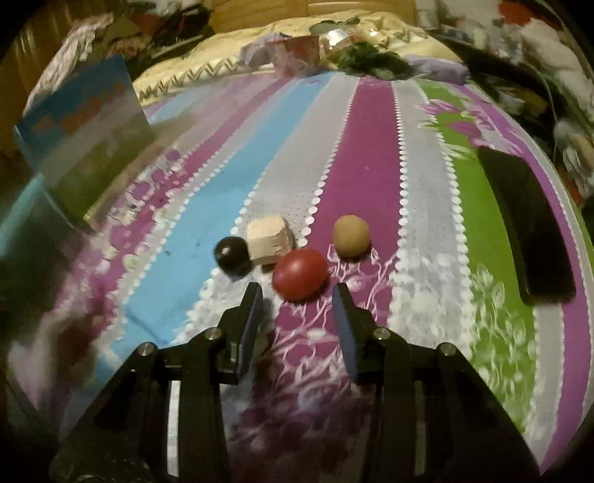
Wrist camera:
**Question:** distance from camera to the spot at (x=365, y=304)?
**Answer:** About 116 mm.

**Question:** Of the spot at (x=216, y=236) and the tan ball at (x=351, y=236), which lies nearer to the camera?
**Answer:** The tan ball at (x=351, y=236).

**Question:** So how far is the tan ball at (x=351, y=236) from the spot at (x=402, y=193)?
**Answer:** About 67 mm.

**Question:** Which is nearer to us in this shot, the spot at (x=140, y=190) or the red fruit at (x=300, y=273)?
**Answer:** The red fruit at (x=300, y=273).

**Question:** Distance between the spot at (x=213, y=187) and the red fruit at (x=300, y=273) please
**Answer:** About 136 mm.

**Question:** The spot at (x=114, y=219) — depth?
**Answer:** About 197 mm.

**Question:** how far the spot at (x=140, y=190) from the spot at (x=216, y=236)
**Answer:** About 141 mm.

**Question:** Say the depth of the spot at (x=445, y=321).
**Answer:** About 98 mm.

